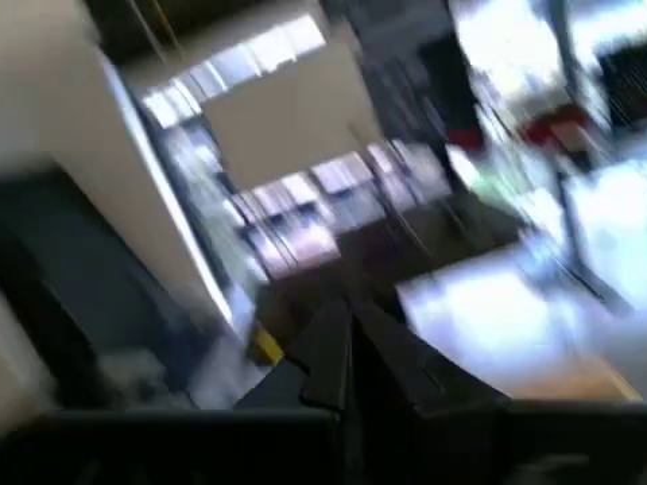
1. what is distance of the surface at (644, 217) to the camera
About 270.6 cm
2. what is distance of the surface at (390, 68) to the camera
About 122.1 cm
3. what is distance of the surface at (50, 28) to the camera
About 288.6 cm
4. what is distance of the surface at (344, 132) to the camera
About 232.7 cm
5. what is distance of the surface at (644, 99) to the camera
About 196.1 cm
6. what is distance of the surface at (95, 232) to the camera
About 304.7 cm
